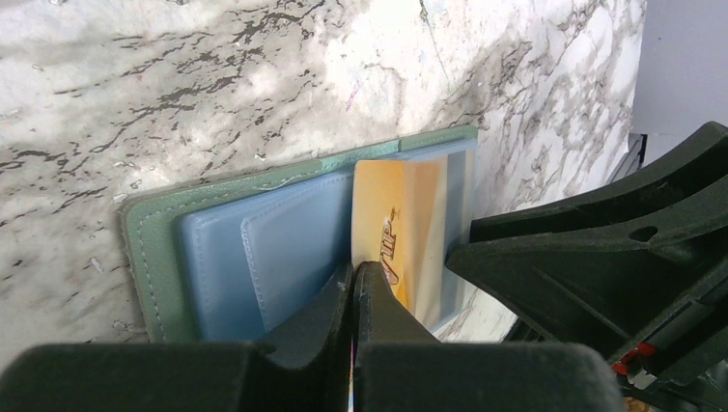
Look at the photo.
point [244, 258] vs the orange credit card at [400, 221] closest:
point [244, 258]
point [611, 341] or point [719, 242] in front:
point [719, 242]
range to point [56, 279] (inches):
4
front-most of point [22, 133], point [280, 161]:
point [22, 133]
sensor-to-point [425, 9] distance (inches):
6
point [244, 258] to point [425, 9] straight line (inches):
5
